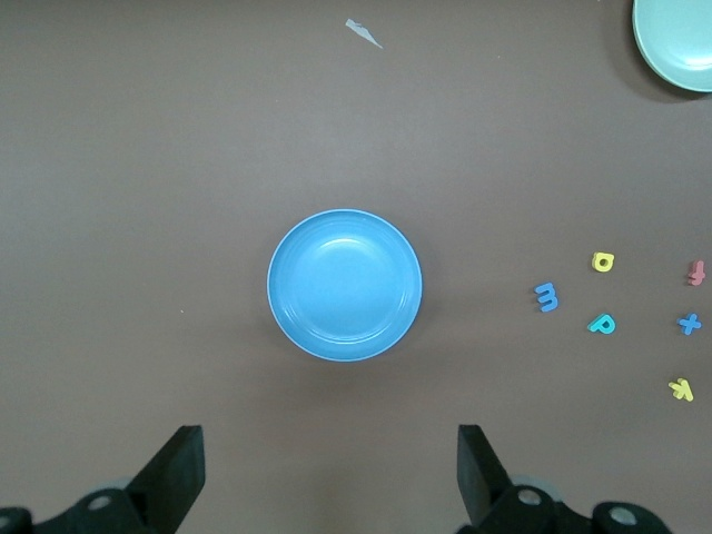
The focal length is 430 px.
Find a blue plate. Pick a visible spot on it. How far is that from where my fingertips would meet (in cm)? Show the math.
Where the fingertips would meet: at (332, 434), depth ≈ 16.4 cm
Blue plate: at (345, 280), depth ≈ 56.8 cm
Forward = object depth - fingertip depth = 56.8 - 16.4 = 40.4 cm
Right of the fingertips ≈ -0.8 cm
Down from the fingertips ≈ -5.0 cm
Total distance = √(forward² + right² + down²) = √(40.4² + (-0.8)² + (-5.0)²) = 40.7 cm
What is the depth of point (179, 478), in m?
0.13
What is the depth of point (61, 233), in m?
0.56
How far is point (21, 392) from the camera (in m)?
0.59
